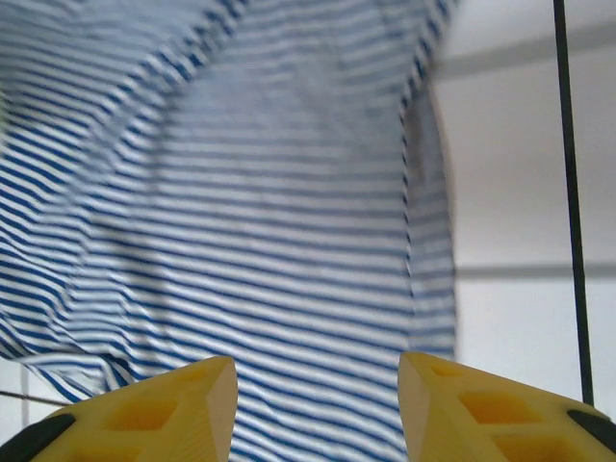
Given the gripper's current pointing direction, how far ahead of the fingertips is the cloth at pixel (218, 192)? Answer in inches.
Counting only the direction the gripper points, the cloth at pixel (218, 192) is ahead of the jaw tips by 6.3 in.
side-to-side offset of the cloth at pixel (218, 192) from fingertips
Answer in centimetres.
Relative to the jaws, the side-to-side position of the cloth at pixel (218, 192) is 5.9 cm to the left.
